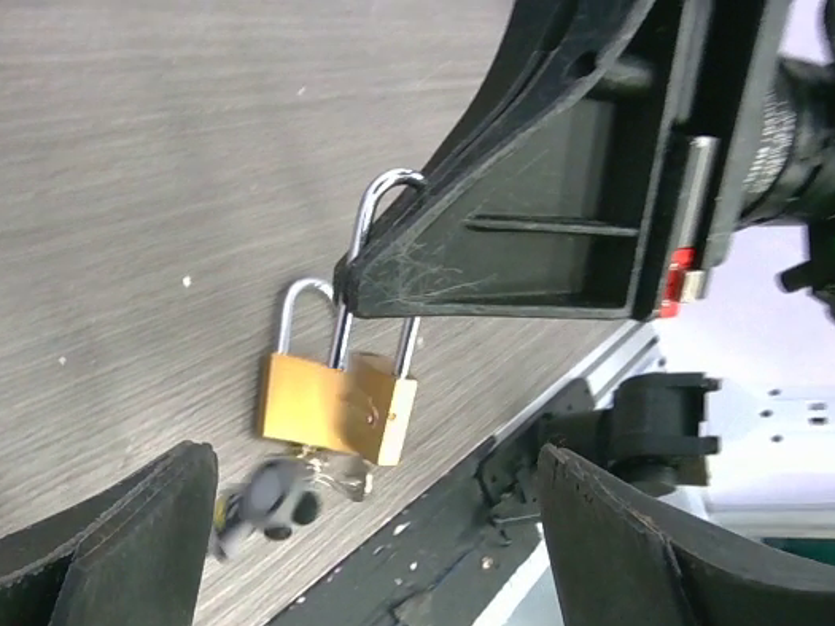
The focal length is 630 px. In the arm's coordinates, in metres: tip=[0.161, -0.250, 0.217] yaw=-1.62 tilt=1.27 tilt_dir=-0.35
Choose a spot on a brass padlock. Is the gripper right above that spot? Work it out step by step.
Brass padlock: at (301, 388)
Where the gripper would land: (84, 508)
Offset right in the image ~ 0.106 m
Offset up in the image ~ 0.074 m
Image right, in the arm's axes = (cos(yaw), sin(yaw)) = (cos(-1.62), sin(-1.62)) = (-0.049, -0.999)
Image up, in the arm's axes = (-sin(yaw), cos(yaw)) = (0.999, -0.049)
Move = offset right * image right + offset up * image up = 0.106 * (-0.049, -0.999) + 0.074 * (0.999, -0.049) = (0.069, -0.110) m
Goal = tip + move = (0.161, -0.250) + (0.069, -0.110) = (0.230, -0.360) m
Distance to move = sqrt(0.069**2 + (-0.110)**2) = 0.130 m
Lined up (within 0.02 m)? 0.130 >= 0.02, so no
